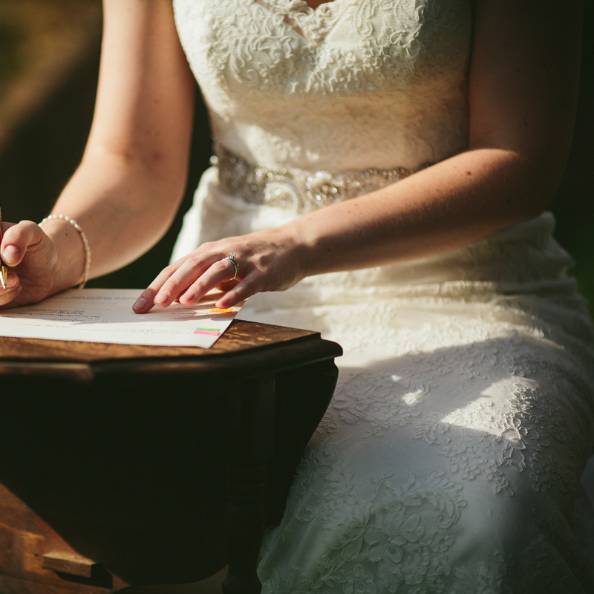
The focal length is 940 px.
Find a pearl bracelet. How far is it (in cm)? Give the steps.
Location: (82, 239)
Edge pixels: (61, 214), (89, 276)
Span in pixels = √((89 - 61)² + (276 - 214)²) = 68 px
True span ≈ 7.3 cm
Depth = focal length × true span / span in pixels = 940 × 7.3 / 68 = 100.9 cm
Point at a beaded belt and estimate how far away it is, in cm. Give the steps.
Location: (296, 183)
Edge pixels: (220, 178), (425, 165)
Span in pixels = √((425 - 220)² + (178 - 165)²) = 205 px
True span ≈ 24.2 cm
Depth = focal length × true span / span in pixels = 940 × 24.2 / 205 = 111.0 cm
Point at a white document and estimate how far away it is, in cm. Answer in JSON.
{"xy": [99, 321], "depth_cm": 85.0}
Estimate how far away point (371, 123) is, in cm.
105.0
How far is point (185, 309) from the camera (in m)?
0.877
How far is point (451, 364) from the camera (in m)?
0.934
